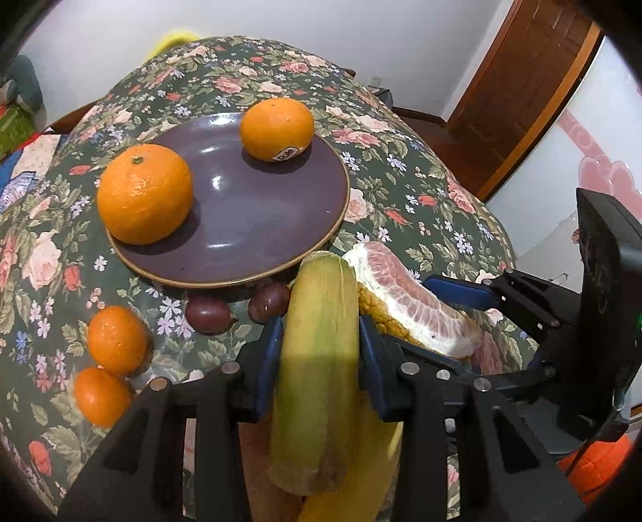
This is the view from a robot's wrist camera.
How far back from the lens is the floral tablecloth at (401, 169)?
Approximately 26.4 cm.
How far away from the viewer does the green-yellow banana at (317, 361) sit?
I'd say 8.8 cm.
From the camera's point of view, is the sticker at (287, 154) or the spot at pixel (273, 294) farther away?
The more distant is the sticker at (287, 154).
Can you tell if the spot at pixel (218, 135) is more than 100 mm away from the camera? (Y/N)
Y
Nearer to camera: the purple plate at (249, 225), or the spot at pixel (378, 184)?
The purple plate at (249, 225) is closest.
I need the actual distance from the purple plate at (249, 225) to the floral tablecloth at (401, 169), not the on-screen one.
Just about 19.2 cm.
